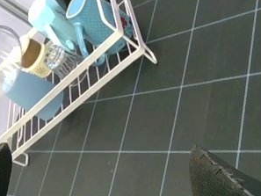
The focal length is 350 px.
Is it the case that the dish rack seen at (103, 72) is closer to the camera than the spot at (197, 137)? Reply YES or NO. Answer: NO
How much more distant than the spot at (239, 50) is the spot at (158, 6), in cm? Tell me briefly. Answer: About 18.2 centimetres.
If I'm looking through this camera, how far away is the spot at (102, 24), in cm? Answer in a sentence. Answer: I'd estimate 59.0 centimetres.
